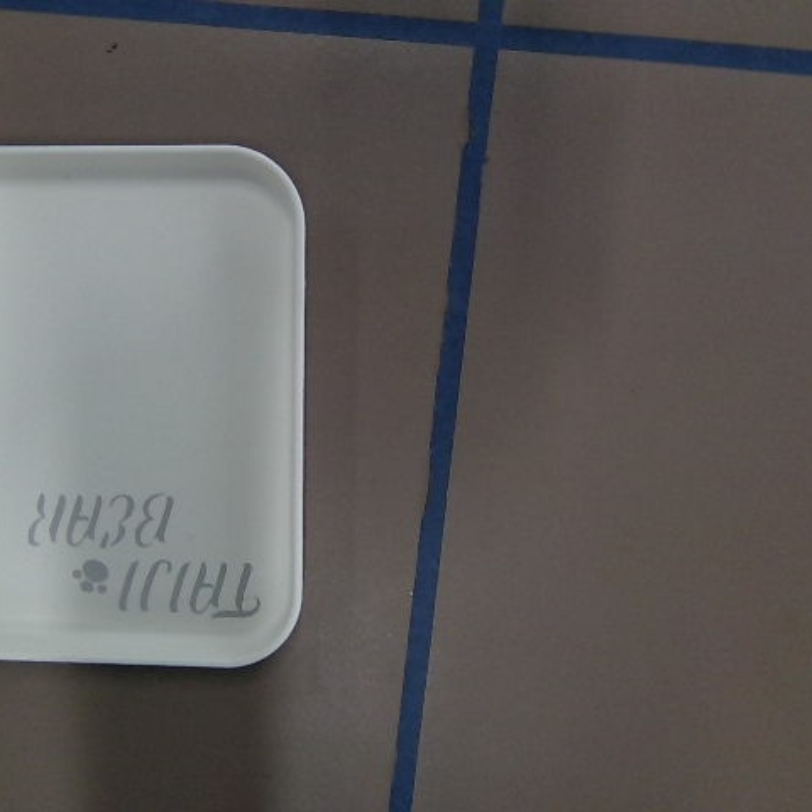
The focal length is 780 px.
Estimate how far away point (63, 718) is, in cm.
35.9
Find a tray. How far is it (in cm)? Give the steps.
Pixel: (41, 342)
Edge pixels: (40, 148), (40, 658)
Span in pixels = 658 - 148 = 510 px
Physical span ≈ 22.5 cm
Distance = focal length · physical span / span in pixels = 780 · 22.5 / 510 = 34.4 cm
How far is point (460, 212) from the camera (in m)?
0.334
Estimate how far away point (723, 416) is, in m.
0.336
